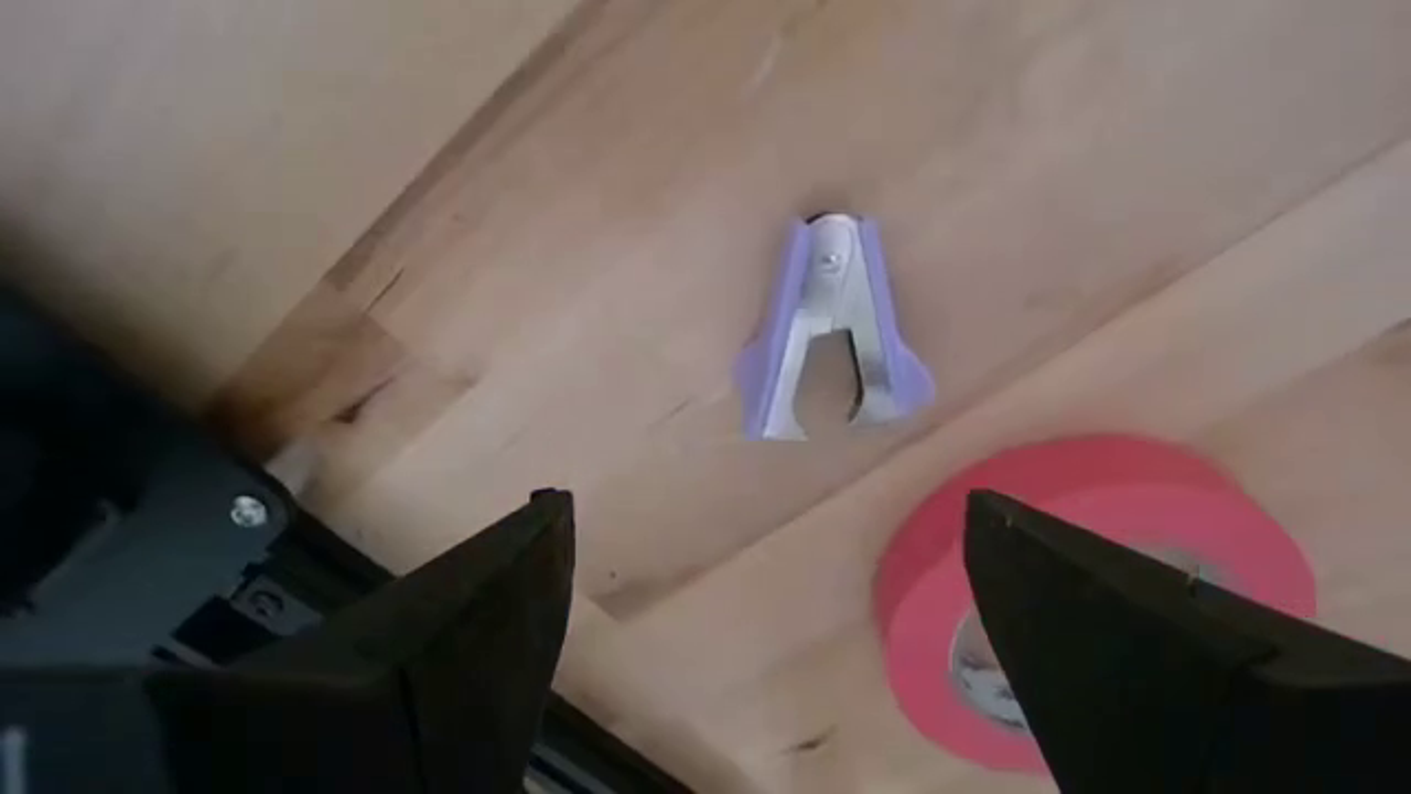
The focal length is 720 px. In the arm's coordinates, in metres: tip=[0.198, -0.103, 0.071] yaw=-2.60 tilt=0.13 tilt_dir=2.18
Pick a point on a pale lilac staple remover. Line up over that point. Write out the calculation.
Pale lilac staple remover: pixel (830, 298)
Spot straight below the gripper: (747, 320)
Offset right in the picture: about 0.020 m
Offset up in the picture: about 0.009 m
Picture right, in the arm's axes = (cos(yaw), sin(yaw)) = (cos(-2.60), sin(-2.60)) = (-0.857, -0.516)
Picture up, in the arm's axes = (-sin(yaw), cos(yaw)) = (0.516, -0.857)
Move = offset right * picture right + offset up * picture up = 0.020 * (-0.857, -0.516) + 0.009 * (0.516, -0.857) = (-0.012, -0.018) m
Target = tip + move = (0.198, -0.103) + (-0.012, -0.018) = (0.186, -0.121) m
Length of the move = sqrt((-0.012)^2 + (-0.018)^2) = 0.022 m
Lined up already (within 0.02 m)? 0.022 >= 0.02, so no
